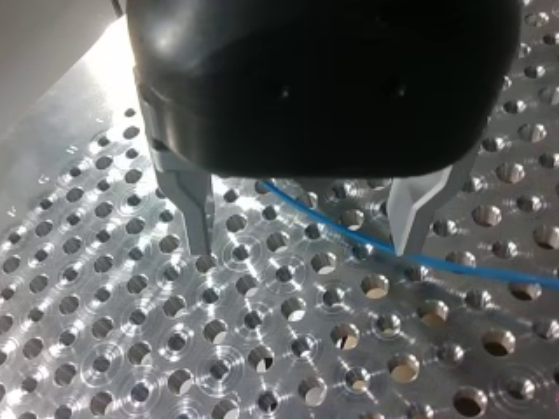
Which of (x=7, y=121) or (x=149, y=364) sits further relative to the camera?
(x=7, y=121)

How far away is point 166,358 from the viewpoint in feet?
0.595

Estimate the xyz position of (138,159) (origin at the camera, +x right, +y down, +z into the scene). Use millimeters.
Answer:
(-64, -23, 241)

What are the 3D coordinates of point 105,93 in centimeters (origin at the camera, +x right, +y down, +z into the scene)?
(-9.0, -6.0, 27.5)

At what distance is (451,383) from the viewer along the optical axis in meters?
0.156

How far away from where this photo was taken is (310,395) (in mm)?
163

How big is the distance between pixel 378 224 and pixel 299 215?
0.030 meters

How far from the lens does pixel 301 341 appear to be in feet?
0.573

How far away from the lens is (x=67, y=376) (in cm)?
18.8

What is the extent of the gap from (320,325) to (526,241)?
0.072 m

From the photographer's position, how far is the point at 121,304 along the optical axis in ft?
0.652

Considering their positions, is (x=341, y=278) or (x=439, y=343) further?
(x=341, y=278)

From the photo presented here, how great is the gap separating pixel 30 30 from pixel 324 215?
1810 millimetres

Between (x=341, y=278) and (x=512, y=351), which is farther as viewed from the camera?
(x=341, y=278)

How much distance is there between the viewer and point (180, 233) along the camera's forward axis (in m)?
0.211

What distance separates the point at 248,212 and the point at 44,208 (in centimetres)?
9.9

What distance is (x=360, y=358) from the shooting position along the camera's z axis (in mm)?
166
